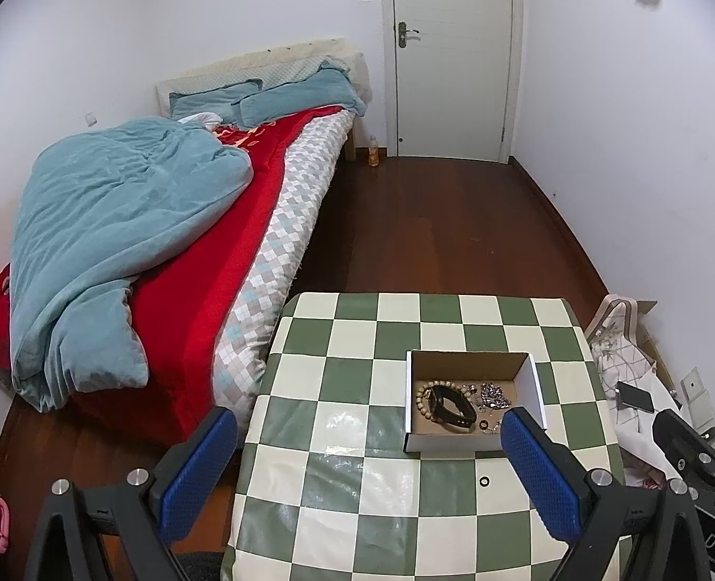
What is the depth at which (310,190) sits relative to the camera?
986mm

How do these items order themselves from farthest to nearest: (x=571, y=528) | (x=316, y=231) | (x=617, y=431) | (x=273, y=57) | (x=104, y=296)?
(x=273, y=57)
(x=316, y=231)
(x=617, y=431)
(x=104, y=296)
(x=571, y=528)

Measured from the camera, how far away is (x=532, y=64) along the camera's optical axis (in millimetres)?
1492

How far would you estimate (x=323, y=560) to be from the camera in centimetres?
29.0

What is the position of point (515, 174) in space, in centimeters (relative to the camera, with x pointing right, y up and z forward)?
(116.8, 88.8, 208.2)

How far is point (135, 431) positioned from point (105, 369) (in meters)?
0.349

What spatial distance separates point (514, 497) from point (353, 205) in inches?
64.86

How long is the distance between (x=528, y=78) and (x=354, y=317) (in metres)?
2.156

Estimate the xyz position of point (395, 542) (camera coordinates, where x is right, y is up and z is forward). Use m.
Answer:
(0.044, -0.308, 0.303)

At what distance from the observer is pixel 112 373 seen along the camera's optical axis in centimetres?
41.3

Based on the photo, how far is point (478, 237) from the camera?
59.05 inches

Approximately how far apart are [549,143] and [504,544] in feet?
6.514

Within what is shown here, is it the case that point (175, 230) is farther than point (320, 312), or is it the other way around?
point (175, 230)

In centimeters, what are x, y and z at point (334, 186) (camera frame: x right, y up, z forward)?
(-14.7, 65.8, 196.5)

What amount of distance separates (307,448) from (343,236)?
1.243 meters

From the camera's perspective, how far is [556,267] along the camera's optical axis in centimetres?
132.2

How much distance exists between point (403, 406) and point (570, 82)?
176.7cm

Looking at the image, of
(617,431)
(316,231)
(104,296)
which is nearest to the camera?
(104,296)

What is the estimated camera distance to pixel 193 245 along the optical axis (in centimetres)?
69.1

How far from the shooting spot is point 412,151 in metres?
2.266

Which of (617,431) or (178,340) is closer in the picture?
(178,340)

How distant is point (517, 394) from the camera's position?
430mm

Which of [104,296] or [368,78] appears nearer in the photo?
[104,296]
